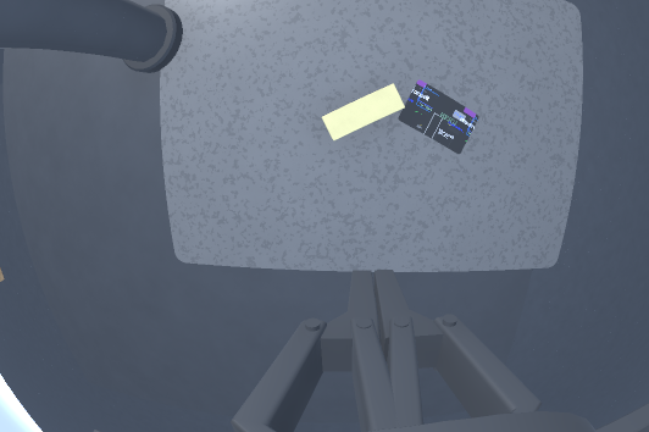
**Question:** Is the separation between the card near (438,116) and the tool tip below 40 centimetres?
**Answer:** Yes

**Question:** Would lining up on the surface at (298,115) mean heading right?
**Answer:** No

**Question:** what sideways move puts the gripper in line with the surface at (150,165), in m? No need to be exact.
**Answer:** 0.27 metres left

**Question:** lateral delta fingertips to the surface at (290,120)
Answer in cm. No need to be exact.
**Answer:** 7 centimetres left

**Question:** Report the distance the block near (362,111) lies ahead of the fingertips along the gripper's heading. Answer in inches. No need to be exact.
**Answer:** 9 inches

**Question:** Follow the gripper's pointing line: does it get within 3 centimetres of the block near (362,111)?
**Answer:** No

